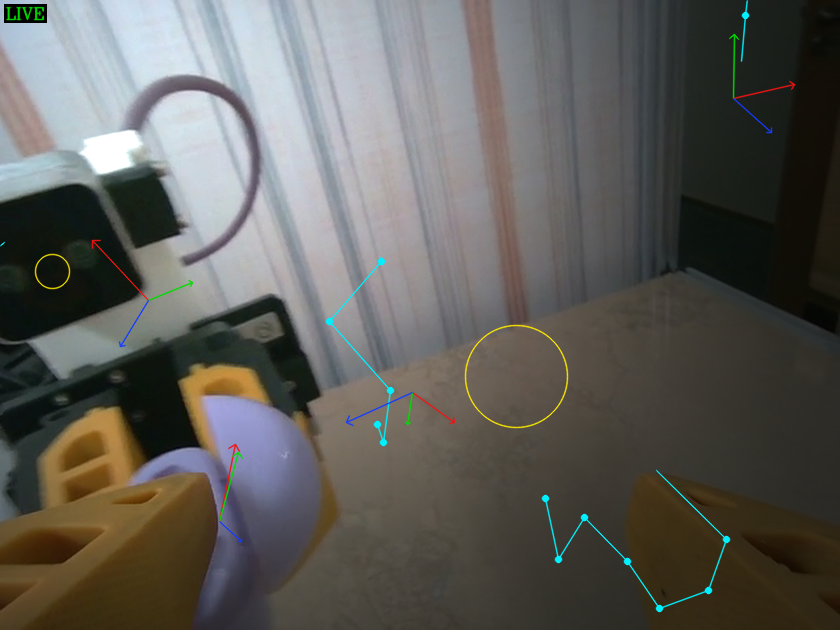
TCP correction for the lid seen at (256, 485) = left by 3.2cm; up by 0.3cm
